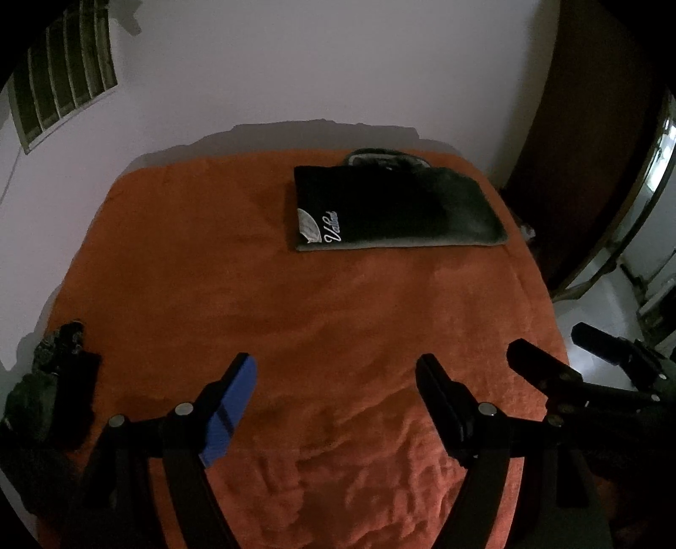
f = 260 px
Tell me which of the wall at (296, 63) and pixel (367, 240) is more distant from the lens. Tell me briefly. The wall at (296, 63) is more distant.
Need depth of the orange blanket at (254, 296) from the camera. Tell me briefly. 0.512m or so.
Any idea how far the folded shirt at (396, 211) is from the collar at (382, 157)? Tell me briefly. Best guess: 0.286m.
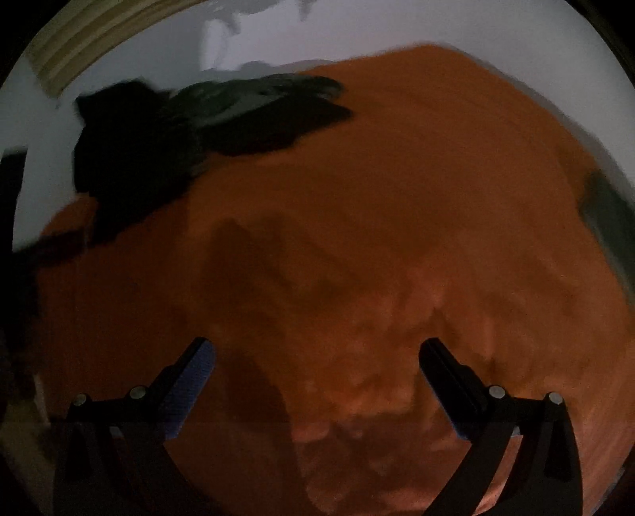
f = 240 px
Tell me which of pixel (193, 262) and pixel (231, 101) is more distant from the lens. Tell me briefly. Pixel (231, 101) is more distant.
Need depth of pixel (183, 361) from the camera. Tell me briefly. 0.084m or so.
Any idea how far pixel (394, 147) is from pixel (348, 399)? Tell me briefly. Best guess: 0.406m.
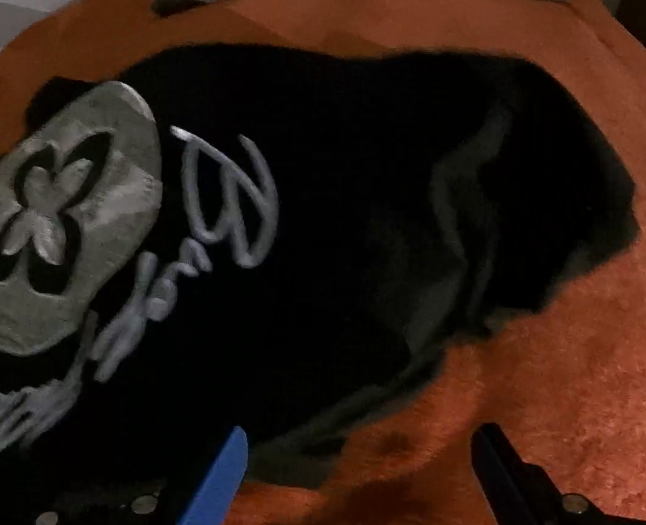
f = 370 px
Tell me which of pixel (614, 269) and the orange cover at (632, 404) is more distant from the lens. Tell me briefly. Pixel (614, 269) is more distant.
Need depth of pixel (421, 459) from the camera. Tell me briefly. 0.125m or so.
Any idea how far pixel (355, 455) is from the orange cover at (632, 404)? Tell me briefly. Best guess: 0.133m.
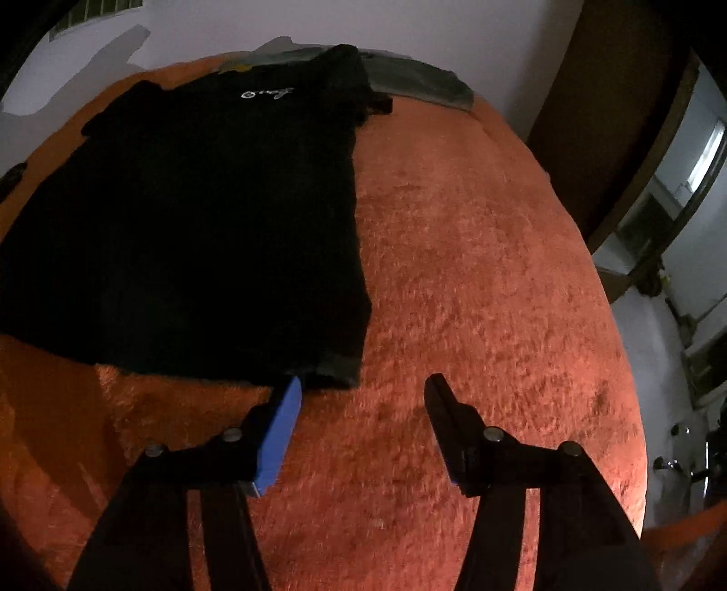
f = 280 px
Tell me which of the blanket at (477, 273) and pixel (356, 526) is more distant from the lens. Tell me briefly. The blanket at (477, 273) is more distant.
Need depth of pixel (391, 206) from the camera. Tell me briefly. 0.227m or so.
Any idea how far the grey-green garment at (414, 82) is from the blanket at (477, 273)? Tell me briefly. Best guess: 0.492m.
